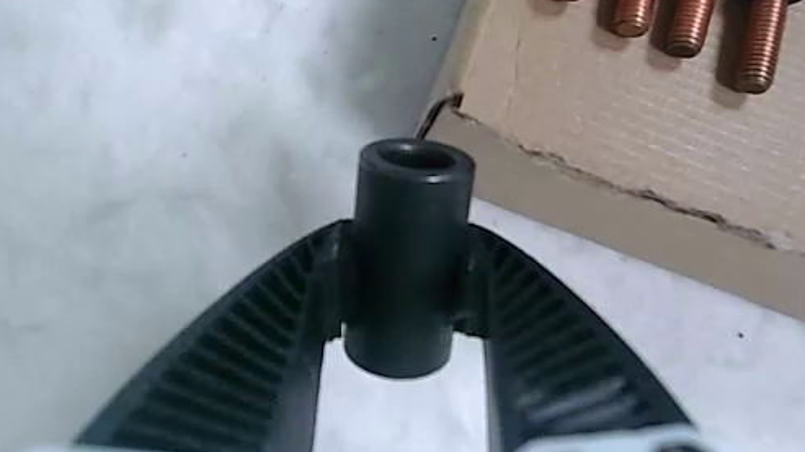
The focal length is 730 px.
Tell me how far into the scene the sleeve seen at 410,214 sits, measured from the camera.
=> roughly 118 mm
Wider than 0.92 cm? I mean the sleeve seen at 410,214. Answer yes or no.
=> yes
